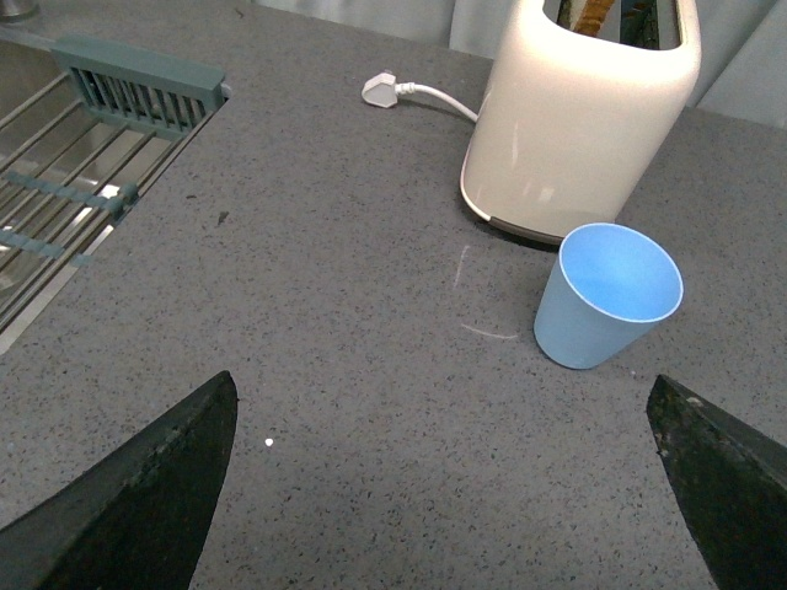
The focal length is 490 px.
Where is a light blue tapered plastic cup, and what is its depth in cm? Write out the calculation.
Position in the image: (616, 283)
Edges: (535, 336), (658, 245)
Size in pixels = √((658 - 535)² + (336 - 245)²) = 153 px
Physical size ≈ 9.9 cm
Depth = focal length × physical size / size in pixels = 490 × 9.9 / 153 = 31.7 cm
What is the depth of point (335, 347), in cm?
34.4
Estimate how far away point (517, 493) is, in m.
0.29
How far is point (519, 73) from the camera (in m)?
0.32
